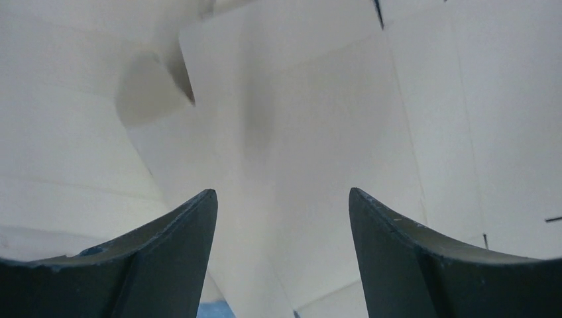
**Of the two, point (515, 242) and point (211, 110), which is closest to the camera?**
point (211, 110)

**Determine whether point (338, 71) is located at a distance greater than 0.1 m from the camera.**
Yep.

**Find the depth of point (430, 76). Give it in meters.**
0.279

**I'd like to know the distance between point (236, 183) and point (386, 167). Give it in meters.**
0.162

**So is point (236, 183) further from the camera than 0.18 m, would you say?**
Yep.

